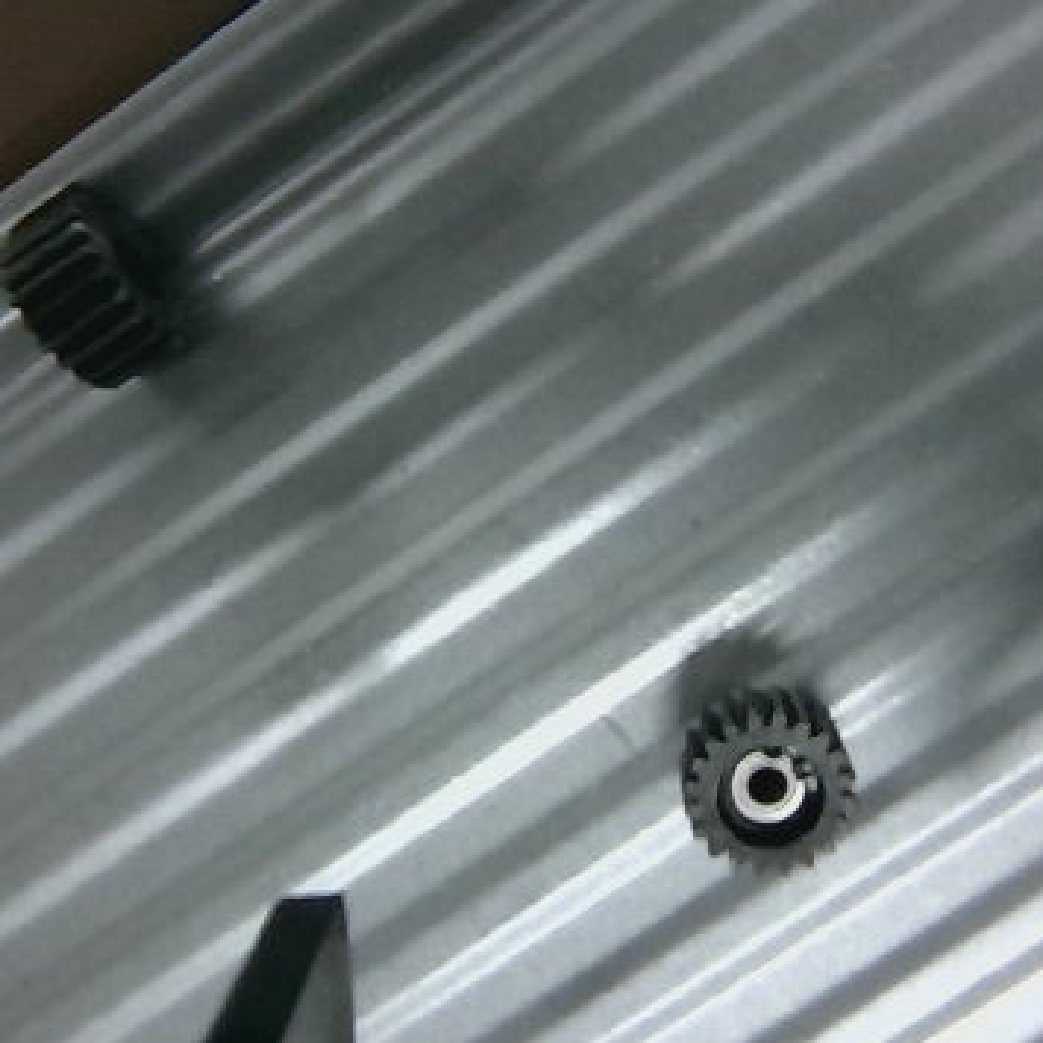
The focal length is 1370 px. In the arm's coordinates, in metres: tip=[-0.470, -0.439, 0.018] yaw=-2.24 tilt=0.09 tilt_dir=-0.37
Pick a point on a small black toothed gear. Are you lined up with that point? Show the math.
Small black toothed gear: pixel (771, 800)
Going straight down, the gripper lands at: (711, 872)
Offset right in the image ≈ 0.008 m
Offset up in the image ≈ 0.011 m
Image right, in the arm's axes = (cos(yaw), sin(yaw)) = (cos(-2.24), sin(-2.24)) = (-0.620, -0.784)
Image up, in the arm's axes = (-sin(yaw), cos(yaw)) = (0.784, -0.620)
Move = offset right × image right + offset up × image up = 0.008 × (-0.620, -0.784) + 0.011 × (0.784, -0.620) = (0.004, -0.013) m
Target = tip + move = (-0.470, -0.439) + (0.004, -0.013) = (-0.466, -0.452) m
Distance to move = √(0.004² + (-0.013)²) = 0.014 m
Lined up (within 0.02 m)? 0.014 < 0.02, so yes
